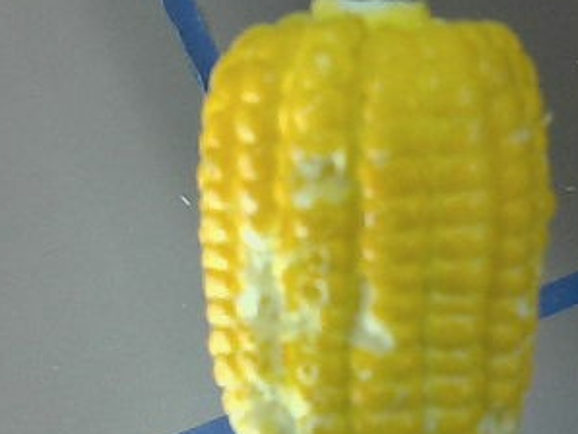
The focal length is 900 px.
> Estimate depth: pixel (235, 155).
Pixel (235, 155) sits about 12 centimeters away.
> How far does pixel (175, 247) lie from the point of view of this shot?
Approximately 30 centimeters.
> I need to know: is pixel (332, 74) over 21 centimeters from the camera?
No
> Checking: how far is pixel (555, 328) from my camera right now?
29 centimeters.
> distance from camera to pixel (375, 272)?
Pixel (375, 272) sits about 11 centimeters away.
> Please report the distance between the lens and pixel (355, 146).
Approximately 11 centimeters.
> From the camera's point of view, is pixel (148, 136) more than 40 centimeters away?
No
